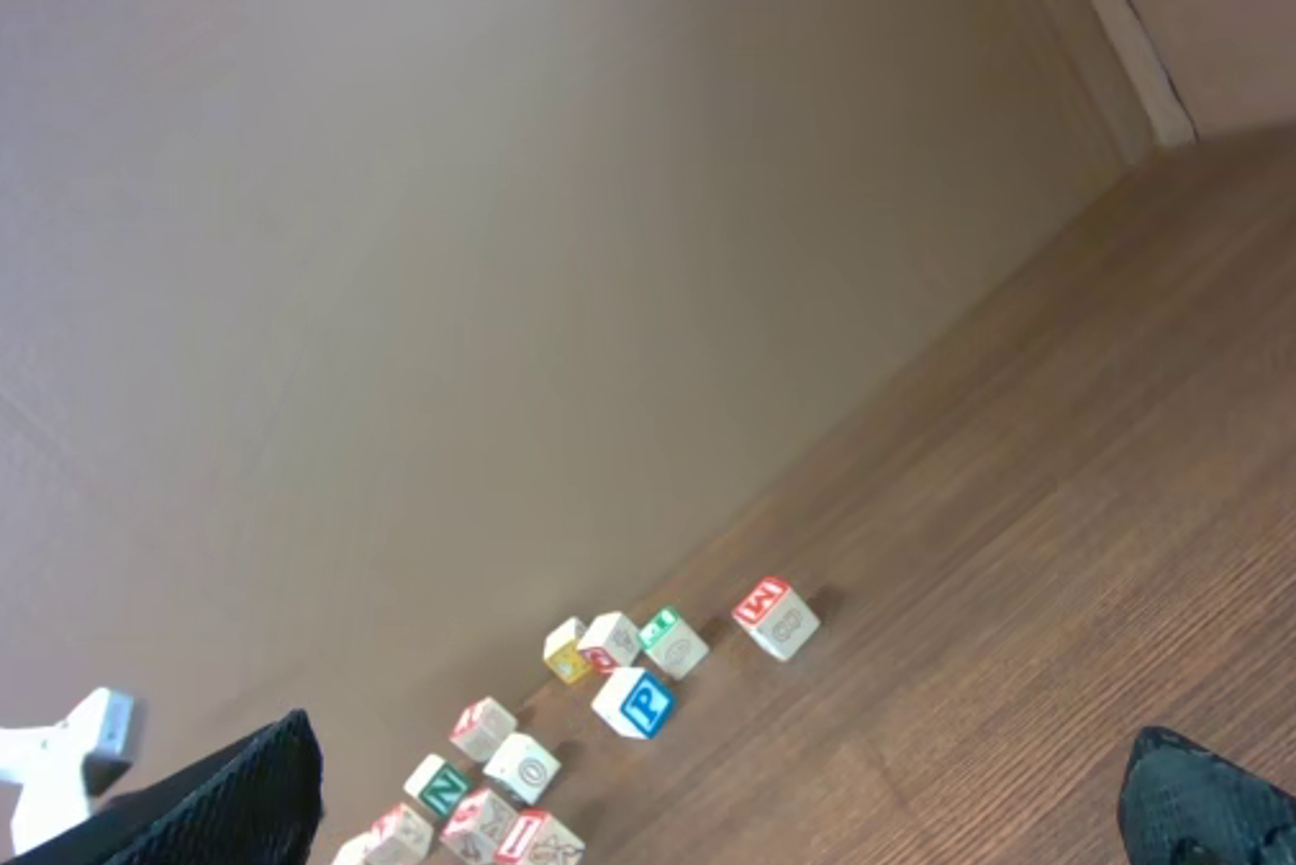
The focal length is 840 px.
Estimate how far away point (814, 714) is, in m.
0.407
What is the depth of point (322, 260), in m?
0.536
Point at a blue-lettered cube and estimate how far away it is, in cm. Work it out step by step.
Position in the image: (635, 696)
Edges: (607, 685), (663, 722)
Span in the image = sqrt((663 - 607)^2 + (722 - 685)^2) = 67 px
Real span: about 4.0 cm
Depth = focal length * real span / span in the image = 840 * 4.0 / 67 = 50.1 cm
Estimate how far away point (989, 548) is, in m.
0.419
